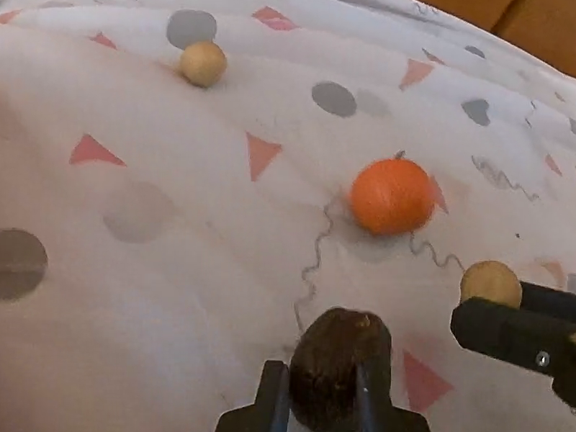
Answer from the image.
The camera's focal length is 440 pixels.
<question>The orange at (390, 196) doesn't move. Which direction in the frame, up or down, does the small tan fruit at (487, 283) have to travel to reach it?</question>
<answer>Up</answer>
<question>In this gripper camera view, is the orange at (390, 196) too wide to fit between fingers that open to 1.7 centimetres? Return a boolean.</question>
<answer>True</answer>
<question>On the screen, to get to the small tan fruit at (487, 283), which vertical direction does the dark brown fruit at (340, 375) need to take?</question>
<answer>Up</answer>
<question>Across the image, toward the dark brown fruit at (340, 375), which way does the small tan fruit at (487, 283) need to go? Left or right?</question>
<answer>Left</answer>
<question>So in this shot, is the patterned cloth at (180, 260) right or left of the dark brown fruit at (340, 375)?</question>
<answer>Left</answer>
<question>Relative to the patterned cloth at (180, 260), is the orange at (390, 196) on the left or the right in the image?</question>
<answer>Right</answer>
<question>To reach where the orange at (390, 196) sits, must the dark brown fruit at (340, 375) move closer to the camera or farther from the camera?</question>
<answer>Farther</answer>
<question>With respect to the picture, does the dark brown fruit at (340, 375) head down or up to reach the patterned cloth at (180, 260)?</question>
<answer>Up</answer>
